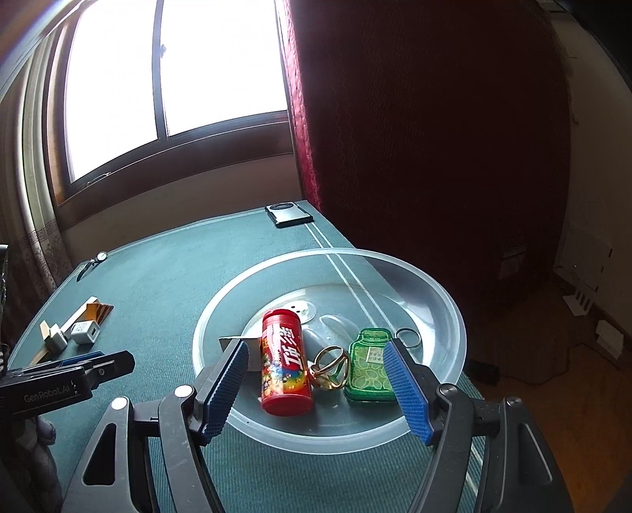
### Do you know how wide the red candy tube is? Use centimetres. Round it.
3 cm

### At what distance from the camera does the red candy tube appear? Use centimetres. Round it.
16 cm

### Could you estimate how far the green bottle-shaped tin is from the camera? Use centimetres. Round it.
16 cm

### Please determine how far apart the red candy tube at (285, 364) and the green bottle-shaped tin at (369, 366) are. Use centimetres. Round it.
6 cm

